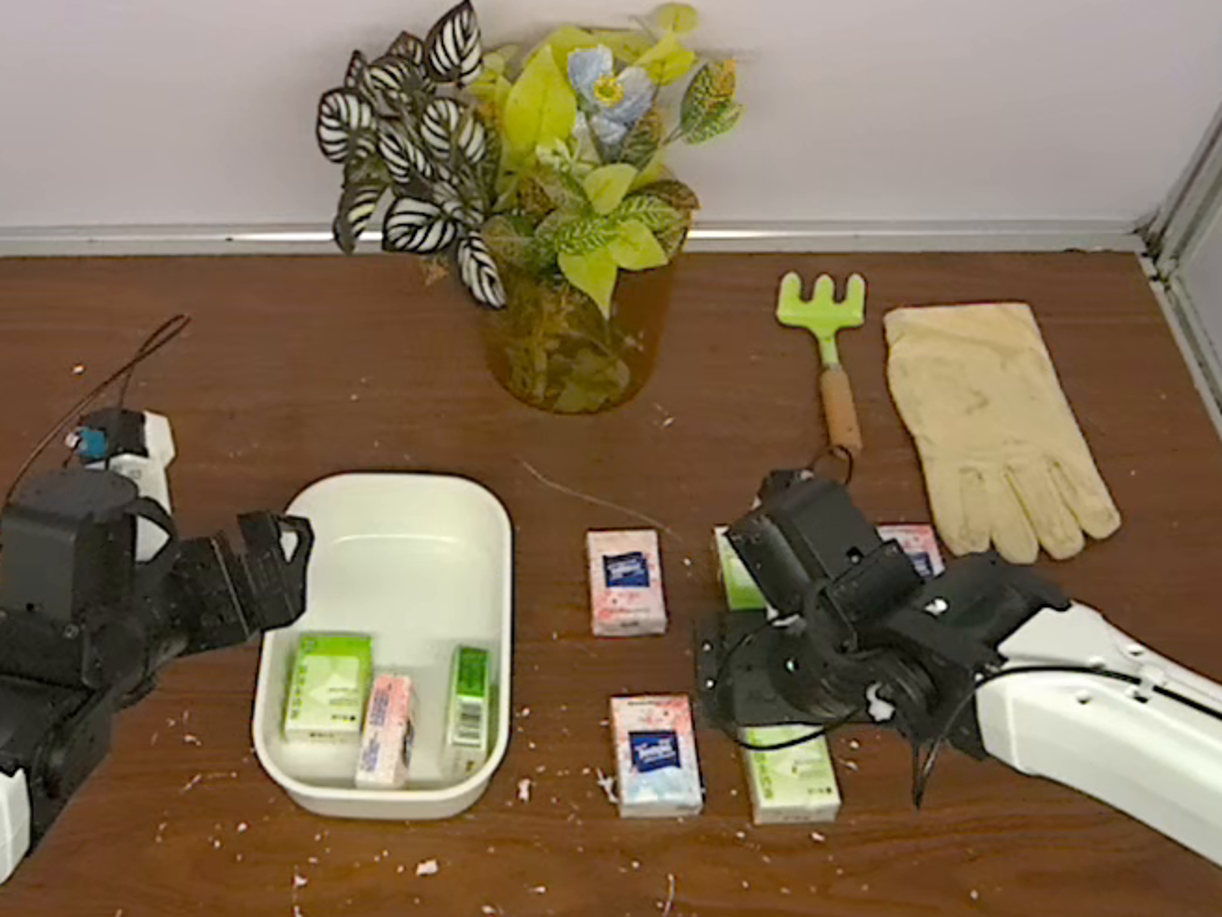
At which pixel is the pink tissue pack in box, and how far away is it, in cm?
(660, 765), 89.1 cm
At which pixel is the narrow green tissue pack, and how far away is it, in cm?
(470, 740), 87.0 cm
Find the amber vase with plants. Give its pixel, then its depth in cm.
(546, 161), 98.2 cm
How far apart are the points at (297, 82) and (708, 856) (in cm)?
60.8
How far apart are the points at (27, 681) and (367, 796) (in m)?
0.28
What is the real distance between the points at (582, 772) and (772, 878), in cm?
13.8
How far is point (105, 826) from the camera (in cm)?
89.8
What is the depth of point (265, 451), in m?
1.10
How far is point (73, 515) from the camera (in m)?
0.64
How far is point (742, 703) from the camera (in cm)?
76.9
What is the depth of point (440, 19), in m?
0.98
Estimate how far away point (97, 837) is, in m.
0.89
